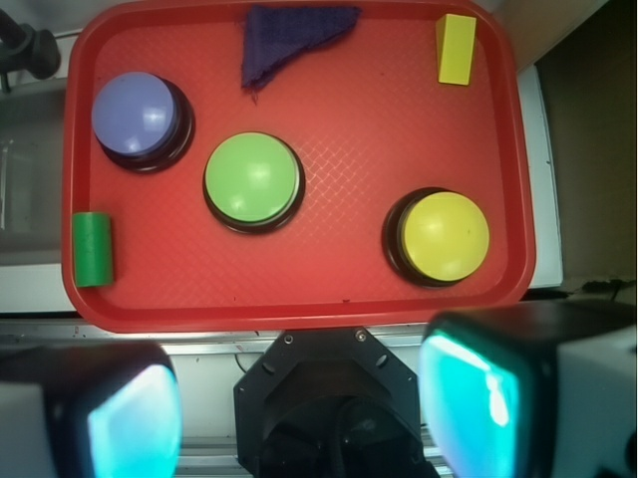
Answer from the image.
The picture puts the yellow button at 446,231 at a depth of 25.4 cm.
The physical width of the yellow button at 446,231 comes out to 6.9 cm.
